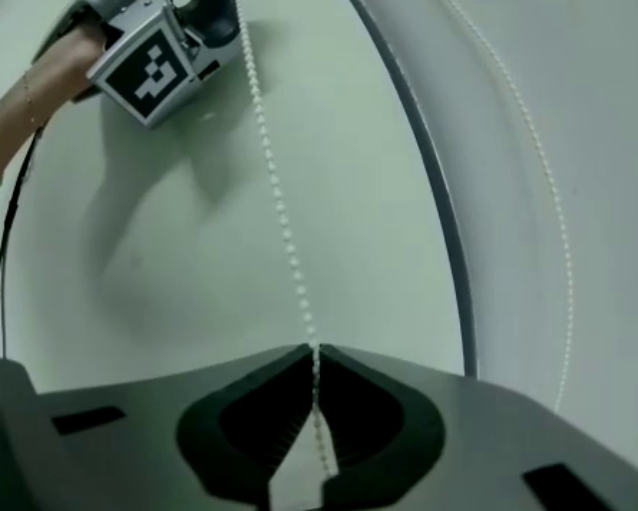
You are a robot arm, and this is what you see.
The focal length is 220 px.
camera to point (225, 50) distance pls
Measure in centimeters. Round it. 12 centimeters
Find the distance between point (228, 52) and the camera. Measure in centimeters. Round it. 12 centimeters
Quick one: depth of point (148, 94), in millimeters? 100 millimeters
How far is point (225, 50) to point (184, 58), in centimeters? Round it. 4 centimeters
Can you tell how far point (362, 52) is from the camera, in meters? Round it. 0.20 meters
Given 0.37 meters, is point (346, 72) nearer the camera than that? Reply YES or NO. YES
